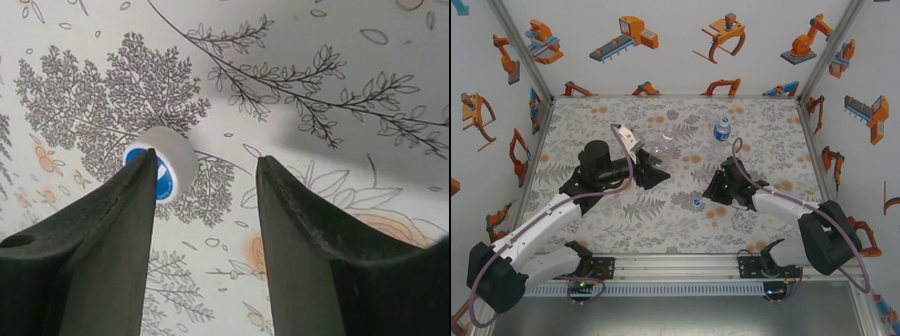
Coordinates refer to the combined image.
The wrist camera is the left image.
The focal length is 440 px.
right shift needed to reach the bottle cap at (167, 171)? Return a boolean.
False
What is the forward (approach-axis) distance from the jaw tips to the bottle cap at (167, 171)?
About 11 millimetres
